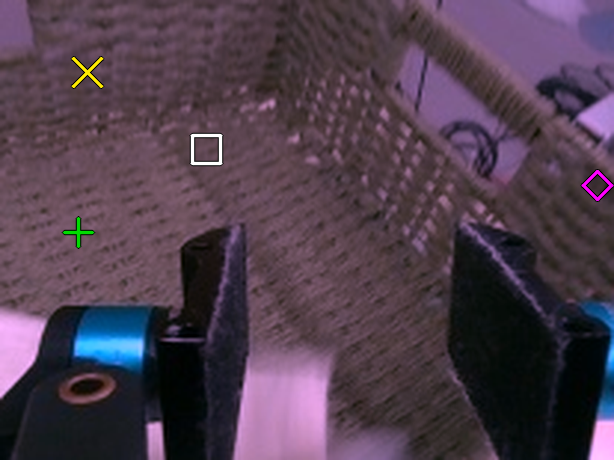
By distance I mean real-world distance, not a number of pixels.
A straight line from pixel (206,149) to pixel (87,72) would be 7.6 cm long.
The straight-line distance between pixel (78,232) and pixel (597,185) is 22.5 cm.
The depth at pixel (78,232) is 30.4 cm.
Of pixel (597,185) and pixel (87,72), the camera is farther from pixel (87,72).
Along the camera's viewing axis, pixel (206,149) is 36.0 cm out.
